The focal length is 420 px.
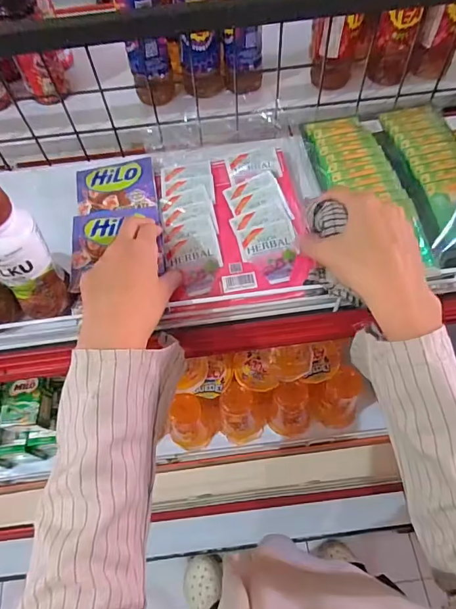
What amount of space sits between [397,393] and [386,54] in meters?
0.429

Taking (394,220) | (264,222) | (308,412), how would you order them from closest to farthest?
(394,220) → (264,222) → (308,412)

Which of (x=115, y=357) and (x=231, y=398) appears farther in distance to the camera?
(x=231, y=398)

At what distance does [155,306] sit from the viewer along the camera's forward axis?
33.3cm

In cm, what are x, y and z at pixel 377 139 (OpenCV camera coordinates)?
(17.1, -18.9, 47.8)

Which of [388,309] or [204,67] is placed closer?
[388,309]

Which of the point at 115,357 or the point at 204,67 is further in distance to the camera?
the point at 204,67

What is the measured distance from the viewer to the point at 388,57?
522 millimetres

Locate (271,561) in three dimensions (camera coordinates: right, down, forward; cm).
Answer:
(4.2, 24.9, 40.5)

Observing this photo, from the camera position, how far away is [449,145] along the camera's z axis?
18.23 inches

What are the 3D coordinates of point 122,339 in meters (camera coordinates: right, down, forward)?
(-0.077, 0.026, 0.305)

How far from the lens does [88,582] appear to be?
0.279 metres

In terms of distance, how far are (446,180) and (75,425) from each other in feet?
1.410

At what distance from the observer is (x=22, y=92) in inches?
21.86

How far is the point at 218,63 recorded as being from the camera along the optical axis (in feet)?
1.729

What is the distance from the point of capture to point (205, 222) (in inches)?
17.56

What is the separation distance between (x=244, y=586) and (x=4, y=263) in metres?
0.309

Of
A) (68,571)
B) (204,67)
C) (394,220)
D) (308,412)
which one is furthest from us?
(308,412)

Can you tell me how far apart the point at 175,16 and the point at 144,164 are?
16.3cm

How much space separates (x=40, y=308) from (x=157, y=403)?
143 millimetres

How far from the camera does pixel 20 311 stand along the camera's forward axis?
392 mm

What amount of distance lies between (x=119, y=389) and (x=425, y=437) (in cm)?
22.6

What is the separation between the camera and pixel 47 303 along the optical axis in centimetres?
38.0
